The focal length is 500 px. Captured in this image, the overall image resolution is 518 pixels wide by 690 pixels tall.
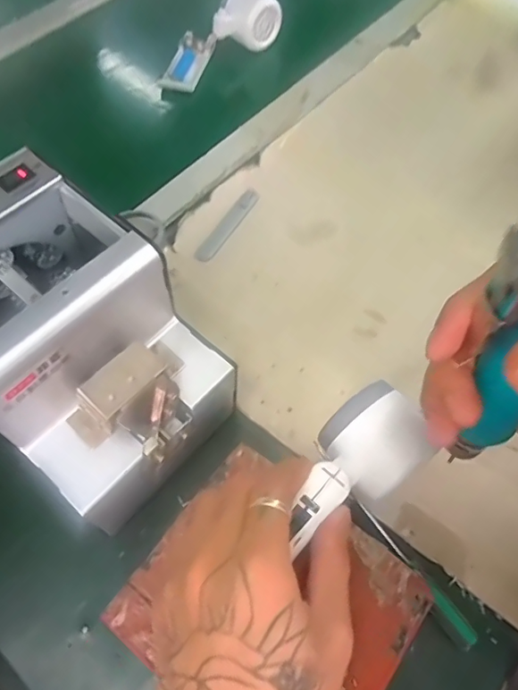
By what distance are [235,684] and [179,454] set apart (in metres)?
0.175

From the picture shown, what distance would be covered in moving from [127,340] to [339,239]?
0.240m

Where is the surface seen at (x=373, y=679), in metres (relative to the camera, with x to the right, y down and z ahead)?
(0.061, 0.178, 0.270)

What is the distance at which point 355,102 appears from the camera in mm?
554

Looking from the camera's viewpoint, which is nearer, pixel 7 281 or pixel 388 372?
pixel 7 281

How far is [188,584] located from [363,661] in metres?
0.121

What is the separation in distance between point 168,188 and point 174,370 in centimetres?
23.8

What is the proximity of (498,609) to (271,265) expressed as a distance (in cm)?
30.7

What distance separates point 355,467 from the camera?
29.7 cm

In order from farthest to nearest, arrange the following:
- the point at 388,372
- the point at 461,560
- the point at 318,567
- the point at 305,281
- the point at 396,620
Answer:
the point at 305,281, the point at 388,372, the point at 461,560, the point at 396,620, the point at 318,567

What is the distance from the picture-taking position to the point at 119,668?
304mm

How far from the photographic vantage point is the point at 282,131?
543mm

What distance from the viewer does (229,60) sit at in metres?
0.627

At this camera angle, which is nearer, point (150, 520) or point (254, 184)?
point (150, 520)

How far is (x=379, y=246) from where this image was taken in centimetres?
46.9

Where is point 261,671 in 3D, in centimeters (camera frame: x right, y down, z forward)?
(0.1, 13.0, 20.1)

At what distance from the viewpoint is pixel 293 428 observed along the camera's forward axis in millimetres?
378

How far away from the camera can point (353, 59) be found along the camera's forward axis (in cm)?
60.6

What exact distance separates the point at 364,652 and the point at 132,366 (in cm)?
20.3

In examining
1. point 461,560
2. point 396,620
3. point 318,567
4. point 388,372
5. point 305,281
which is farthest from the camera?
point 305,281

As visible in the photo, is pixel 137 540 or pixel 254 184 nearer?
pixel 137 540

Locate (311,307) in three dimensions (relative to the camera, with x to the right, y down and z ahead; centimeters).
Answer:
(4.5, -3.2, 43.2)

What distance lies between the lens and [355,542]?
0.302m
